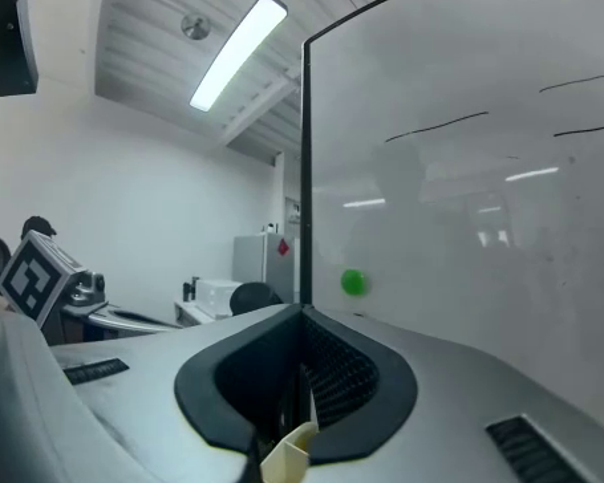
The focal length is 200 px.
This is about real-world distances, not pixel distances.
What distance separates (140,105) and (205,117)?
0.850 m

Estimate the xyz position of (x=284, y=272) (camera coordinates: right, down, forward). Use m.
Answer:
(-0.203, 0.371, 2.381)

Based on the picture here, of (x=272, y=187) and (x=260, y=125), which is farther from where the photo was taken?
(x=272, y=187)

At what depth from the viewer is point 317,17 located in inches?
38.85

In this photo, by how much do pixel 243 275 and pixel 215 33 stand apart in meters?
2.512

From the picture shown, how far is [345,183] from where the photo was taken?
10.23 inches

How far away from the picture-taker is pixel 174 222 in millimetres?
2079

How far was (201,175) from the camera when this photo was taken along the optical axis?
2.297m

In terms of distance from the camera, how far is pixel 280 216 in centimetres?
293.1

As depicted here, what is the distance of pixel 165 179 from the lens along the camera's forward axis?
6.547 ft

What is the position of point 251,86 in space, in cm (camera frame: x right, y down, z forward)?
(-56.7, -165.2, 172.9)

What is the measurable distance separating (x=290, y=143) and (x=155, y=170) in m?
1.952

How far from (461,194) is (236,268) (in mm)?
2549

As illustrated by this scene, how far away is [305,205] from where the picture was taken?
30.0 cm

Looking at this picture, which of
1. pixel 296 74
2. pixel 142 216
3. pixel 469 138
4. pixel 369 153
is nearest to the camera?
pixel 469 138

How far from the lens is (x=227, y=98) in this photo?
1871 millimetres

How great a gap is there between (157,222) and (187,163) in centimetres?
81.4

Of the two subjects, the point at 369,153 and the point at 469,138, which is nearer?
the point at 469,138

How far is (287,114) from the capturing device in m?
2.230

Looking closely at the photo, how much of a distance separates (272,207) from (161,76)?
2.275 m

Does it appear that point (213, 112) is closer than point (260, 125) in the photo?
Yes

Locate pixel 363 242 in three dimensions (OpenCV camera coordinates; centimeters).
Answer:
(7.4, 0.2, 23.8)

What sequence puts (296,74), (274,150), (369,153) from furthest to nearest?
(274,150) → (296,74) → (369,153)
